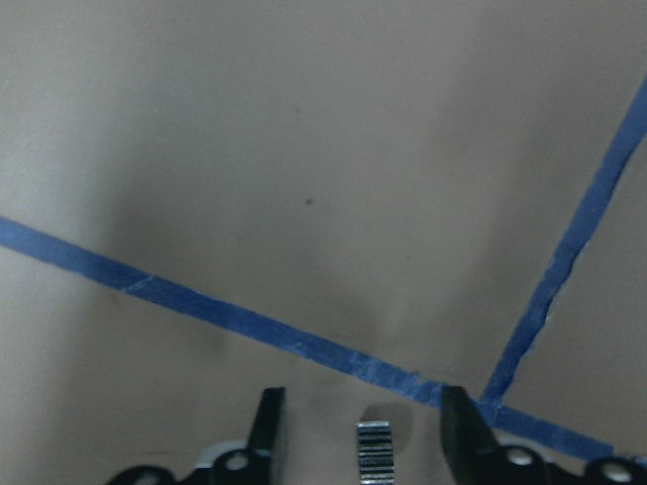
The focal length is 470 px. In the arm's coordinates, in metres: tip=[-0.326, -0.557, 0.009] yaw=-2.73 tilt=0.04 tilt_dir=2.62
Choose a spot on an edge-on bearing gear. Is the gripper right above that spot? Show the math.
Edge-on bearing gear: at (374, 453)
Spot straight below the gripper: (358, 388)
Error right in the image ≈ 0.006 m
Error up in the image ≈ -0.027 m
Image right, in the arm's axes = (cos(yaw), sin(yaw)) = (cos(-2.73), sin(-2.73)) = (-0.916, -0.400)
Image up, in the arm's axes = (-sin(yaw), cos(yaw)) = (0.400, -0.916)
Move = error right × image right + error up × image up = 0.006 × (-0.916, -0.400) + (-0.027) × (0.400, -0.916) = (-0.016, 0.022) m
New position = tip + move = (-0.326, -0.557) + (-0.016, 0.022) = (-0.342, -0.535) m
Length of the move = √((-0.016)² + 0.022²) = 0.027 m
Lined up (within 0.02 m)? 0.027 ≥ 0.02, so no
